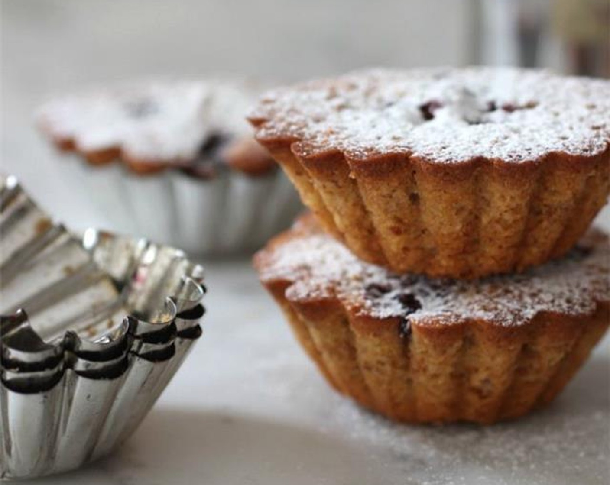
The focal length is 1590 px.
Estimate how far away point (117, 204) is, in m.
0.471
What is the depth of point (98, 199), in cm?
47.5
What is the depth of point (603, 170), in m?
0.348
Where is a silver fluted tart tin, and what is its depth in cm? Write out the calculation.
Position in the image: (188, 205)
Endpoints: (58, 168), (293, 218)
Size in the image = √((293 - 58)² + (218 - 168)²) = 240 px
Actual size ≈ 7.0 cm
Depth = focal length · actual size / size in the image = 1590 · 7.0 / 240 = 46.4 cm
